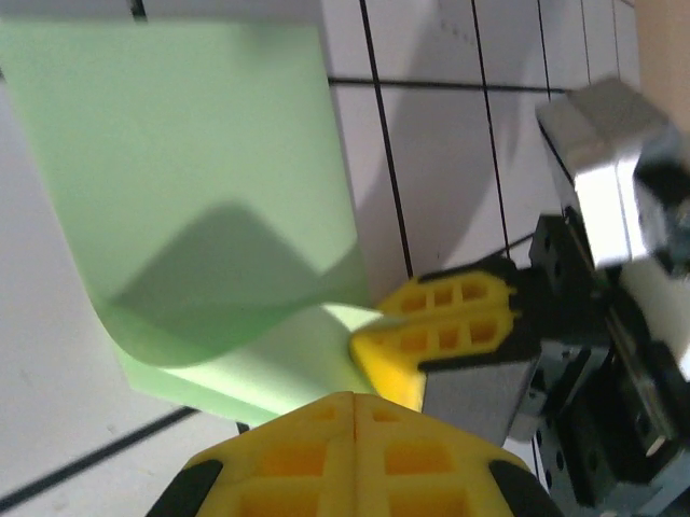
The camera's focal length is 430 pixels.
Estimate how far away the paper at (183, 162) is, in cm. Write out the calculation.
Real size ≈ 12.6 cm
Opposite edges: (153, 24), (239, 419)
Size in the image = √((239 − 153)² + (419 − 24)²) = 404 px
Distance = focal length × real size ÷ size in the image = 430 × 12.6 ÷ 404 = 13.4 cm
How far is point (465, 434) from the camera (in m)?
0.07
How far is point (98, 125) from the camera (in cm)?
11.5
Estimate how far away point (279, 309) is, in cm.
15.4
